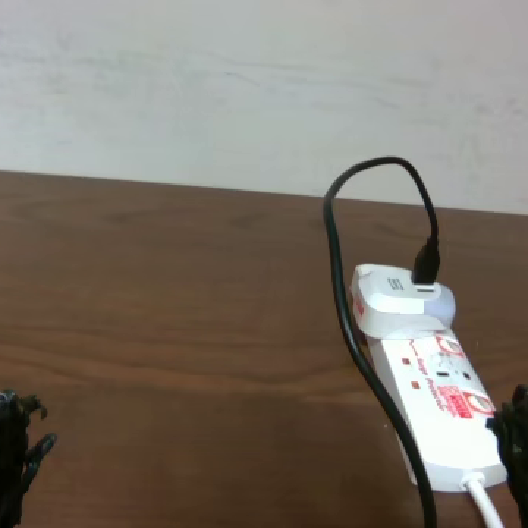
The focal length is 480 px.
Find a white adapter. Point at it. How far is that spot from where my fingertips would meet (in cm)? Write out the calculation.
Where the fingertips would meet: pixel (254, 436), depth ≈ 9.5 cm
White adapter: pixel (404, 310), depth ≈ 34.0 cm
Ahead = object depth - fingertip depth = 34.0 - 9.5 = 24.5 cm
Right of the fingertips ≈ 10.6 cm
Down from the fingertips ≈ 0.0 cm
Total distance = sqrt(ahead^2 + right^2 + down^2) = sqrt(24.5^2 + 10.6^2 + 0.0^2) = 26.7 cm
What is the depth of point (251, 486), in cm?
26.4
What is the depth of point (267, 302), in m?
0.412
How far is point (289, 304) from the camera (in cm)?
41.4
